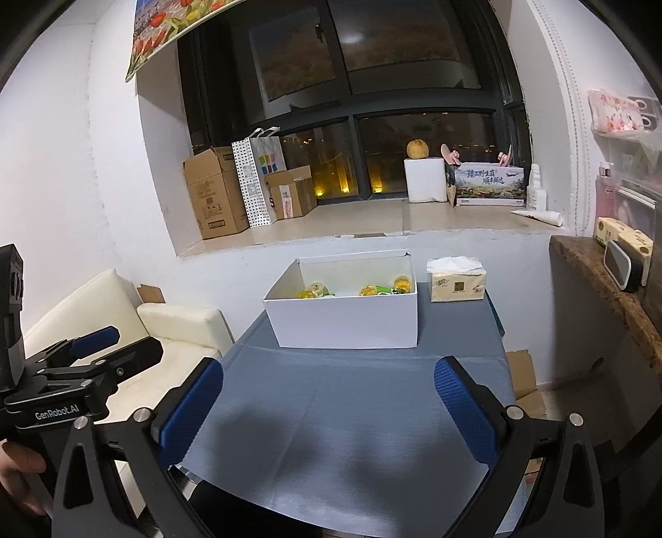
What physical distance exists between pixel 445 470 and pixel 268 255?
752 millimetres

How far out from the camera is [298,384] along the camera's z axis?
0.426 m

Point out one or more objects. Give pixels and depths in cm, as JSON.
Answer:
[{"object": "tissue pack", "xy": [455, 284], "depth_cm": 52.0}]

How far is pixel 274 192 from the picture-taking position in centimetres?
103.3

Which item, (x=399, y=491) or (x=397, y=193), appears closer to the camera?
(x=399, y=491)

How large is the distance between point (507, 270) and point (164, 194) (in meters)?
1.283

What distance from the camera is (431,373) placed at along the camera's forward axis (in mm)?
386

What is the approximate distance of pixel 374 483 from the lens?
0.244m

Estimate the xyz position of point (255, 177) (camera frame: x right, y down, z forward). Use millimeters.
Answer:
(-292, -450, 963)

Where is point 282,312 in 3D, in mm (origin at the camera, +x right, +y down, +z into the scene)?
(-83, 49, 475)

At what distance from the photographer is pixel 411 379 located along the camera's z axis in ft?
1.271

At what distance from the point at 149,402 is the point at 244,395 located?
63.2 cm

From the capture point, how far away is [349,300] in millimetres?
427

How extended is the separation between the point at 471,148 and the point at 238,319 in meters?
1.290

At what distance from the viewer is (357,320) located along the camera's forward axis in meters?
0.444

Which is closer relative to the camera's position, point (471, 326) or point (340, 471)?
point (340, 471)

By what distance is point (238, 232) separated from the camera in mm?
1032

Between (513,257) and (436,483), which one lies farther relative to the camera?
(513,257)
